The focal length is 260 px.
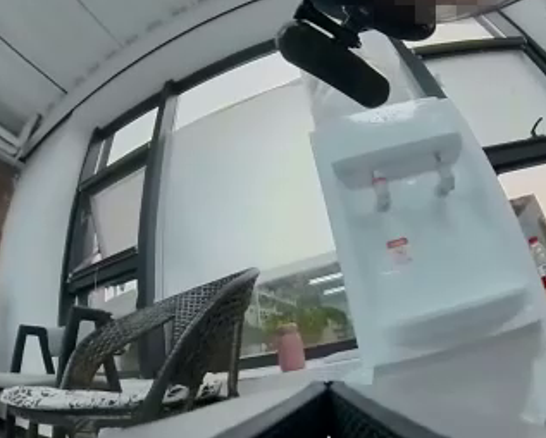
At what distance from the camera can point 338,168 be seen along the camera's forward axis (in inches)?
17.95

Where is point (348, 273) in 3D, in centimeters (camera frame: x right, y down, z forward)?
(11.3, 8.1, 37.1)

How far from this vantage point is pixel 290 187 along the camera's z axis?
51.61 inches

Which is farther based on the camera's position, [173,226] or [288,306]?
[173,226]

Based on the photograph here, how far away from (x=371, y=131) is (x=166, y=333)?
1.346 metres

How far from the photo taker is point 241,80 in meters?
1.911

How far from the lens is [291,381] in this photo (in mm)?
593

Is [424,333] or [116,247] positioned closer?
[424,333]

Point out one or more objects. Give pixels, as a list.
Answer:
- dark wicker chair (154, 338)
- tall white plastic water dispenser (412, 235)

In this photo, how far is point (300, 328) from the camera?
1.014m

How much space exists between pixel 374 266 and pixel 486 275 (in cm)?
18.0

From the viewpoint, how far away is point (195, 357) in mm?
329

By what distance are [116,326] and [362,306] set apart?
70.2 cm

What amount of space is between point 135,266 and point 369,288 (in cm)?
146.6

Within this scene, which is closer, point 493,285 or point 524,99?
point 493,285

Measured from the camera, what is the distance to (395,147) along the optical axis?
16.72 inches

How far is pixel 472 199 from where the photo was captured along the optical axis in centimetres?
36.6

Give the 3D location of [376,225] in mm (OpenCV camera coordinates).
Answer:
(172, 7, 414)
